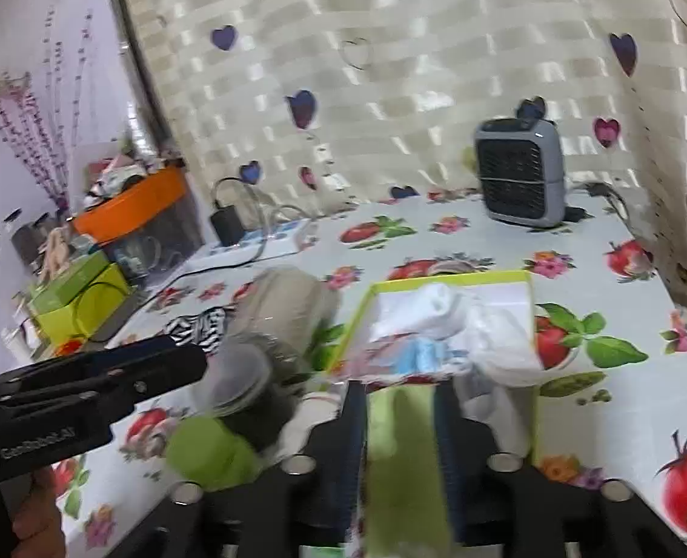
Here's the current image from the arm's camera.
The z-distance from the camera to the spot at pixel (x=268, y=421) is 0.268 m.
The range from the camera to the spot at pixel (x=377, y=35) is 0.472 m.
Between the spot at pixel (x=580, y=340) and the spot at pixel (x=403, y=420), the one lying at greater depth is the spot at pixel (x=580, y=340).
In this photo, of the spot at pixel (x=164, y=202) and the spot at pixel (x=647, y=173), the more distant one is the spot at pixel (x=164, y=202).
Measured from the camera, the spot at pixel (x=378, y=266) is 0.464 m away.
